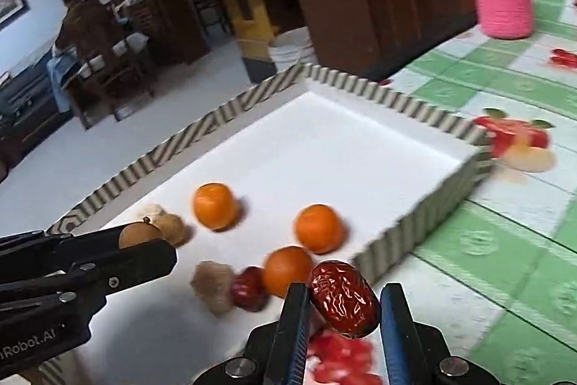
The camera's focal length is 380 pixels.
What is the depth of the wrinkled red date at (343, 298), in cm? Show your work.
Physical size ≈ 1.8 cm
Edge pixels: (320, 315), (367, 282)
Apparent size = √((367 − 320)² + (315 − 282)²) = 57 px
Distance from the camera = focal length × physical size / apparent size = 380 × 1.8 / 57 = 12.0 cm
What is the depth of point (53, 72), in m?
2.620
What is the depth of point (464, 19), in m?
0.505
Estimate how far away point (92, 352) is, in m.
0.210
